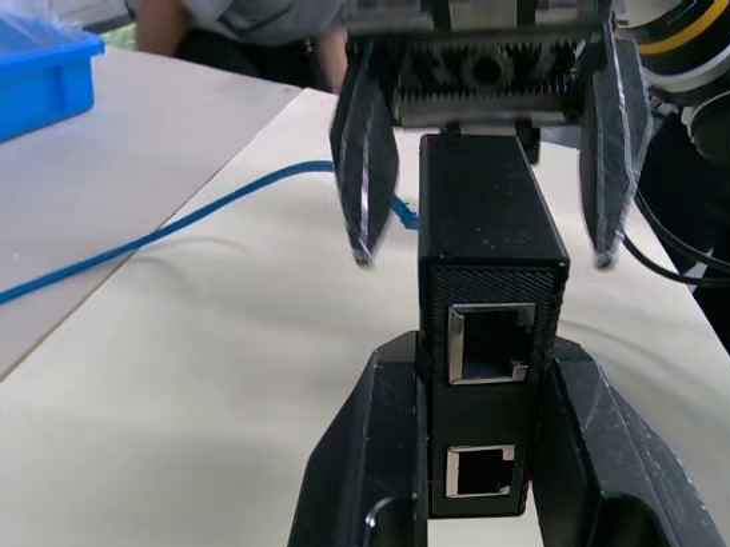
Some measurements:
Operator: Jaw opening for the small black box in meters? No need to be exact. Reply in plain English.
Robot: roughly 0.02 meters
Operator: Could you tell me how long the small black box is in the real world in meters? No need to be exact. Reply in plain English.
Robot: Somewhere around 0.07 meters.
